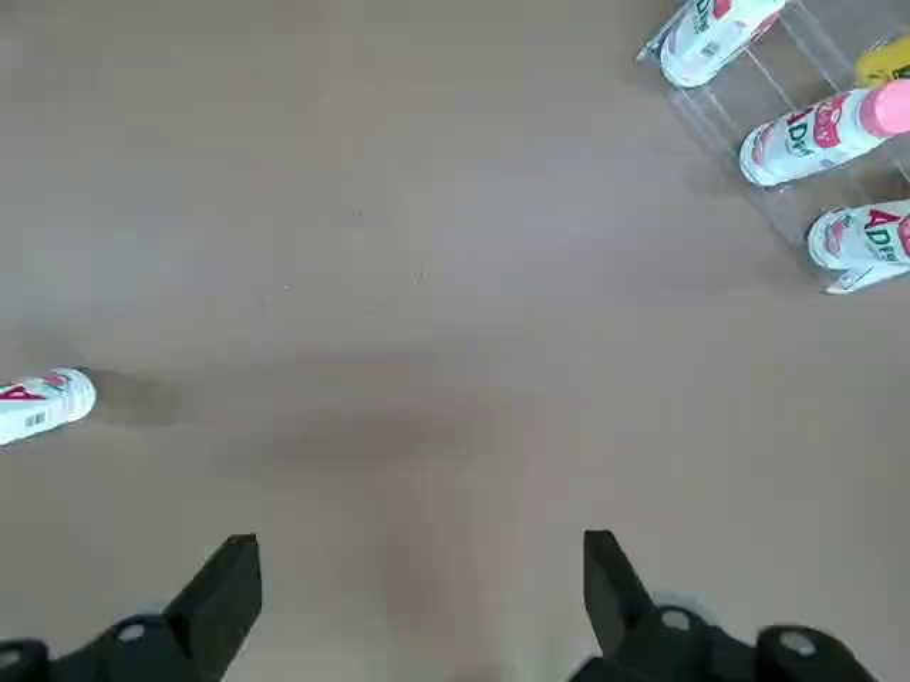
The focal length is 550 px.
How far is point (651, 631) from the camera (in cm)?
9.3
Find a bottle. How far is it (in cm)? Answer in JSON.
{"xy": [44, 405], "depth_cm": 59.3}
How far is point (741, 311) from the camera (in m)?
0.628
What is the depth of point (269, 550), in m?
0.697
